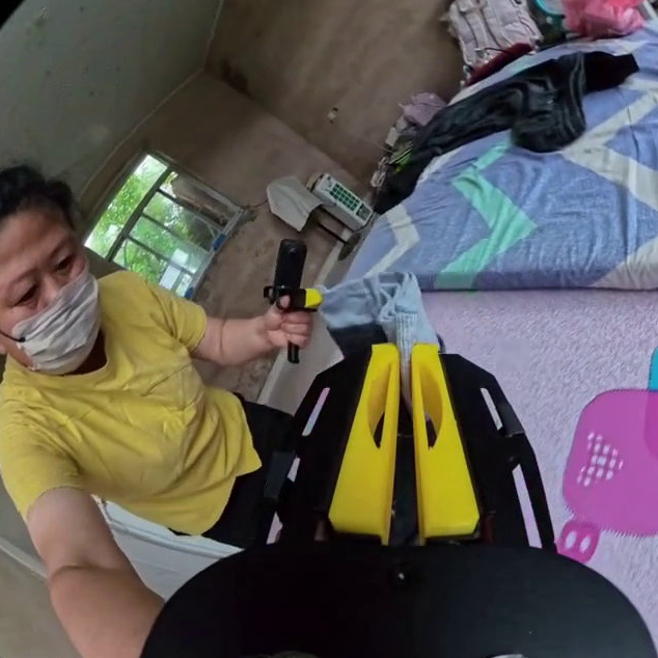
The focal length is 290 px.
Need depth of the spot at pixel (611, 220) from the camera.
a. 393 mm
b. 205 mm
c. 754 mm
b. 205 mm
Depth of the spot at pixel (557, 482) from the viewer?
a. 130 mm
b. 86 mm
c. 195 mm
c. 195 mm
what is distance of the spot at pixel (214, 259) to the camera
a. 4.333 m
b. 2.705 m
b. 2.705 m
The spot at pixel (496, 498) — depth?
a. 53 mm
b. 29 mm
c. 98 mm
a. 53 mm
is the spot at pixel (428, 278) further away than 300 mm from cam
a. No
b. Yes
b. Yes
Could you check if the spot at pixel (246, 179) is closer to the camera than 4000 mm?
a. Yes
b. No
a. Yes
